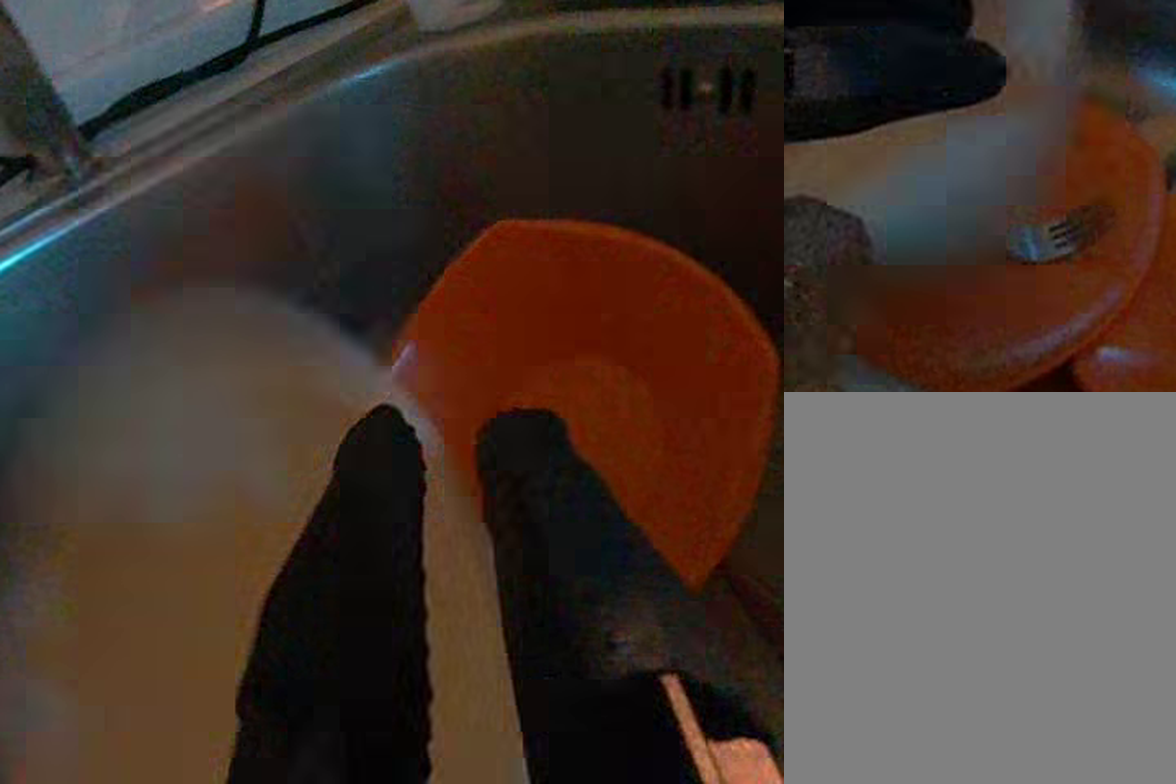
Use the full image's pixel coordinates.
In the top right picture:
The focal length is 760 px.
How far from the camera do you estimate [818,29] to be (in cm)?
15.4

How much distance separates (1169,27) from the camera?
1.453ft

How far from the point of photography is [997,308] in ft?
1.157

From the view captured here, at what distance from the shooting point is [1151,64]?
458mm

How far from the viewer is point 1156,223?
0.383 meters

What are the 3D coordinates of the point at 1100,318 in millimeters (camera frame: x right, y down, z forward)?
(55, 57, 347)

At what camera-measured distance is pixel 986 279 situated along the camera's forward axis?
0.363 m

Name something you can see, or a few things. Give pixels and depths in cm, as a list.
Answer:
- fork [1053,234]: 37.9 cm

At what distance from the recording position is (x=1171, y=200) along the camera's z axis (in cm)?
39.1

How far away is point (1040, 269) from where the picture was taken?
0.366 metres
